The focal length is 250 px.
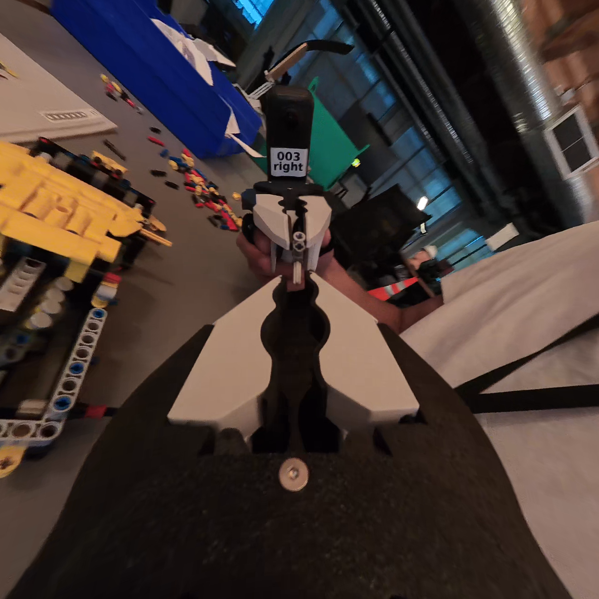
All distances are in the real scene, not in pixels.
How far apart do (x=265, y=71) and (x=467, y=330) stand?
152.0 centimetres

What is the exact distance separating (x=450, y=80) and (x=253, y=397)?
228.60 inches

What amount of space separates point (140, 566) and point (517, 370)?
296mm

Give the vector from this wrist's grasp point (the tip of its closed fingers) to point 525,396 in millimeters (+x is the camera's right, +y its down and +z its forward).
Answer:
(183, 93, 51)

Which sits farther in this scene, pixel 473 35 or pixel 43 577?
pixel 473 35

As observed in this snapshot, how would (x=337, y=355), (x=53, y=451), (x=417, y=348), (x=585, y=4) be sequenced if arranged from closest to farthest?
(x=337, y=355), (x=53, y=451), (x=417, y=348), (x=585, y=4)

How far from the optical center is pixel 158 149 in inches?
14.33

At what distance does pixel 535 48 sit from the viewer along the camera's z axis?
2512 mm

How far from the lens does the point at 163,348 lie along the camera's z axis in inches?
7.71

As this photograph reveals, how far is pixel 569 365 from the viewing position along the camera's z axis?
0.208 m

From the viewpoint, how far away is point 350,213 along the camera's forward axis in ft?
4.766

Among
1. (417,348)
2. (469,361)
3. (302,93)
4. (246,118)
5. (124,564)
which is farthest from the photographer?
(246,118)

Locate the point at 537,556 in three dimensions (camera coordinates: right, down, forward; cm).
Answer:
(4.1, 4.4, 4.3)

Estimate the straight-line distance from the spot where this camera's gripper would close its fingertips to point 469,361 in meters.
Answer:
0.224

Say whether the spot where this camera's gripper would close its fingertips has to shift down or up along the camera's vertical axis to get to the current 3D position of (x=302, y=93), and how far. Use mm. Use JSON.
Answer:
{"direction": "up", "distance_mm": 173}

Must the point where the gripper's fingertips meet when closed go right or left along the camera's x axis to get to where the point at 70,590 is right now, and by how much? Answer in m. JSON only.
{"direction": "left", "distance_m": 0.034}

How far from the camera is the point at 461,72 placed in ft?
12.507

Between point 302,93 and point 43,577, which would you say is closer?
point 43,577

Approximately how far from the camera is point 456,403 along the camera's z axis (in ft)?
0.221

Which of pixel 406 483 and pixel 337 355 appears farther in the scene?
pixel 337 355

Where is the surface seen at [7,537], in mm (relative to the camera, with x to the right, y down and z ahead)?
(-118, 96, 102)

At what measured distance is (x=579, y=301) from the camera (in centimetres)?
23.9

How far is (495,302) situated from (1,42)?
60.4cm

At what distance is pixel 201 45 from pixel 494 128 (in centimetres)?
528.6

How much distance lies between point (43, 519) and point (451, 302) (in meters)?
0.406

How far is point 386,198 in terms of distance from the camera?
1.397 meters

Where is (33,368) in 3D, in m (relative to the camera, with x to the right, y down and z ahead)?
(-0.137, 0.036, 0.129)
